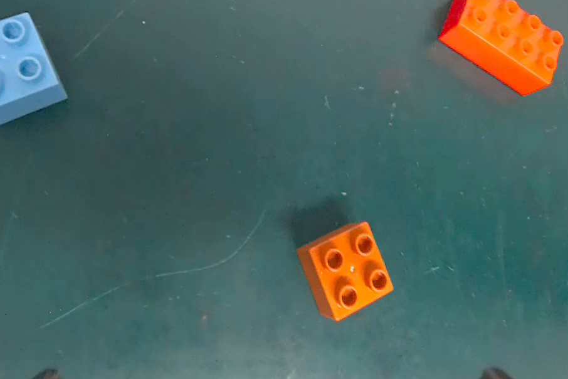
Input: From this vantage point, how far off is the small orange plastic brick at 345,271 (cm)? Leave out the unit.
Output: 18.5
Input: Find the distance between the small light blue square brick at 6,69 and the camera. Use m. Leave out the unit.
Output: 0.171
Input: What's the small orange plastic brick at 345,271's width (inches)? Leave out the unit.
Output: 1.4
